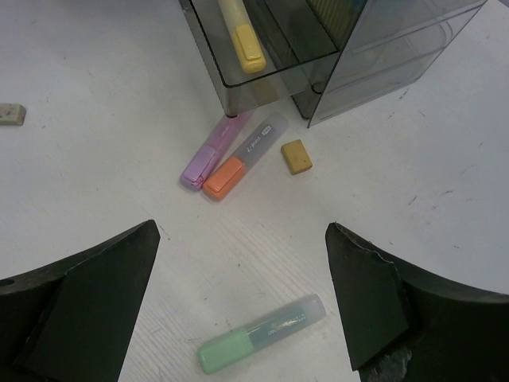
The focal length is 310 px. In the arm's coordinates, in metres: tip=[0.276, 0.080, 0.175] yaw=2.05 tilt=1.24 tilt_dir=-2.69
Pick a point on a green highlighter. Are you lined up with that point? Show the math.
Green highlighter: pixel (231, 348)
Spot straight below the gripper: (233, 269)
Error right in the image ~ -0.001 m
Error up in the image ~ -0.067 m
Image right, in the arm's axes = (cos(yaw), sin(yaw)) = (cos(2.05), sin(2.05)) = (-0.461, 0.887)
Image up, in the arm's axes = (-sin(yaw), cos(yaw)) = (-0.887, -0.461)
Move = error right * image right + error up * image up = -0.001 * (-0.461, 0.887) + (-0.067) * (-0.887, -0.461) = (0.060, 0.030) m
Target = tip + move = (0.276, 0.080) + (0.060, 0.030) = (0.336, 0.110) m
Distance to move = sqrt(0.060**2 + 0.030**2) = 0.067 m
Lined up (within 0.02 m)? 0.067 >= 0.02, so no
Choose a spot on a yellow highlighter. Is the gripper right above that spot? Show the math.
Yellow highlighter: pixel (241, 29)
Spot straight below the gripper: (233, 269)
Error right in the image ~ -0.002 m
Error up in the image ~ 0.209 m
Image right, in the arm's axes = (cos(yaw), sin(yaw)) = (cos(2.05), sin(2.05)) = (-0.461, 0.887)
Image up, in the arm's axes = (-sin(yaw), cos(yaw)) = (-0.887, -0.461)
Move = error right * image right + error up * image up = -0.002 * (-0.461, 0.887) + 0.209 * (-0.887, -0.461) = (-0.184, -0.098) m
Target = tip + move = (0.276, 0.080) + (-0.184, -0.098) = (0.092, -0.018) m
Distance to move = sqrt((-0.184)**2 + (-0.098)**2) = 0.208 m
Lined up (within 0.02 m)? 0.208 >= 0.02, so no
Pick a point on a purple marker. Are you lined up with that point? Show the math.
Purple marker: pixel (228, 127)
Spot straight below the gripper: (233, 269)
Error right in the image ~ -0.011 m
Error up in the image ~ 0.144 m
Image right, in the arm's axes = (cos(yaw), sin(yaw)) = (cos(2.05), sin(2.05)) = (-0.461, 0.887)
Image up, in the arm's axes = (-sin(yaw), cos(yaw)) = (-0.887, -0.461)
Move = error right * image right + error up * image up = -0.011 * (-0.461, 0.887) + 0.144 * (-0.887, -0.461) = (-0.123, -0.076) m
Target = tip + move = (0.276, 0.080) + (-0.123, -0.076) = (0.153, 0.004) m
Distance to move = sqrt((-0.123)**2 + (-0.076)**2) = 0.145 m
Lined up (within 0.02 m)? 0.145 >= 0.02, so no
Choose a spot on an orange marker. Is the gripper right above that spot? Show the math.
Orange marker: pixel (271, 129)
Spot straight below the gripper: (233, 269)
Error right in the image ~ 0.036 m
Error up in the image ~ 0.148 m
Image right, in the arm's axes = (cos(yaw), sin(yaw)) = (cos(2.05), sin(2.05)) = (-0.461, 0.887)
Image up, in the arm's axes = (-sin(yaw), cos(yaw)) = (-0.887, -0.461)
Move = error right * image right + error up * image up = 0.036 * (-0.461, 0.887) + 0.148 * (-0.887, -0.461) = (-0.148, -0.036) m
Target = tip + move = (0.276, 0.080) + (-0.148, -0.036) = (0.128, 0.044) m
Distance to move = sqrt((-0.148)**2 + (-0.036)**2) = 0.152 m
Lined up (within 0.02 m)? 0.152 >= 0.02, so no
